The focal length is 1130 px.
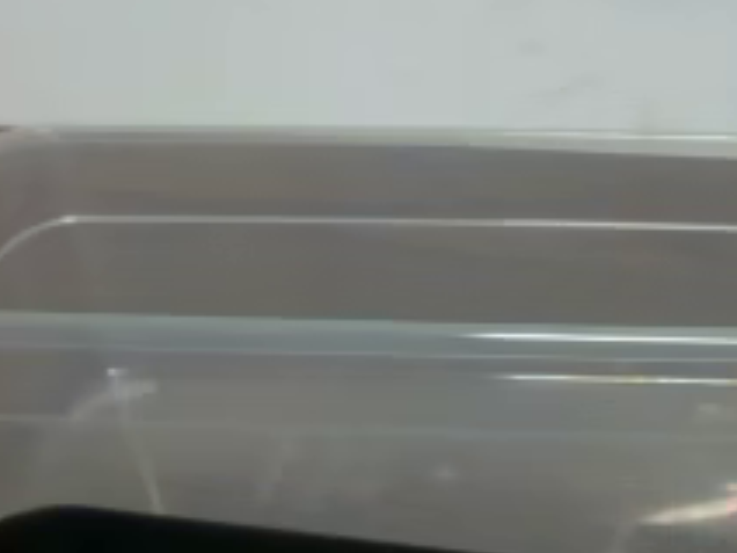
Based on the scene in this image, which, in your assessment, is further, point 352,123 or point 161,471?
point 352,123

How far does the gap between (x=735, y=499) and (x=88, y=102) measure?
507 millimetres

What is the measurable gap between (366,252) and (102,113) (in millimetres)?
331

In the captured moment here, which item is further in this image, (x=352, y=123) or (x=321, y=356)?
(x=352, y=123)

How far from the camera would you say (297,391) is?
0.311 metres

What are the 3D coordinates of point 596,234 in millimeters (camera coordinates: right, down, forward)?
(80, -15, 389)

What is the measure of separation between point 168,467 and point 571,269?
15.2cm

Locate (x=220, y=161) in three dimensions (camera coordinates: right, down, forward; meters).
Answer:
(-0.050, -0.040, 0.426)

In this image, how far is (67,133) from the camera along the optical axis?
43.2 centimetres

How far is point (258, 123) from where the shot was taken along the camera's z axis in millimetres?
676

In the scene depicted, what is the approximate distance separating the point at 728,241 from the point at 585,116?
0.248 metres

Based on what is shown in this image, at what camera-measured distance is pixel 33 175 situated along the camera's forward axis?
1.418 ft

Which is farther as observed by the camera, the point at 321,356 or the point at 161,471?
the point at 161,471

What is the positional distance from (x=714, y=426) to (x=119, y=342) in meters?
0.155

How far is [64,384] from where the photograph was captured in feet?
1.073

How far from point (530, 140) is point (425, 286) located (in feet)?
0.229

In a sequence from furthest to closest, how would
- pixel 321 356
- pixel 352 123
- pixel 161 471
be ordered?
pixel 352 123 > pixel 161 471 > pixel 321 356

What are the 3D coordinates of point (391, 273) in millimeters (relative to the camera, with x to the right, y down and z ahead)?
(10, -1, 422)

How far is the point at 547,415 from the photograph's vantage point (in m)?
0.297

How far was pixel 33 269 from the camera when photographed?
43.2 cm

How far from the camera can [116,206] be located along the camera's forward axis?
1.456ft

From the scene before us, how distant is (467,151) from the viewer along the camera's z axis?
1.293ft

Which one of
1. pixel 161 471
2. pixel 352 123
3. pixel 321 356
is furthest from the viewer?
pixel 352 123
